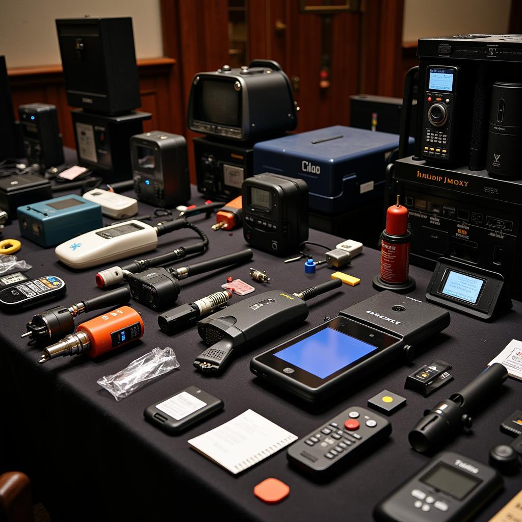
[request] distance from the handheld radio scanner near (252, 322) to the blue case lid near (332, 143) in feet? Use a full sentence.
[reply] Taking depth into account, the handheld radio scanner near (252, 322) and the blue case lid near (332, 143) are 2.2 feet apart.
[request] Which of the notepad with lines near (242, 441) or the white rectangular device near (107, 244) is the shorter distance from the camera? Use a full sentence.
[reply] When the notepad with lines near (242, 441) and the white rectangular device near (107, 244) are compared by distance to the camera, the closer is the notepad with lines.
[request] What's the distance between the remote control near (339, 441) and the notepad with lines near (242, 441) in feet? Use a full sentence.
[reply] The vector from the remote control near (339, 441) to the notepad with lines near (242, 441) has a length of 0.4 feet.
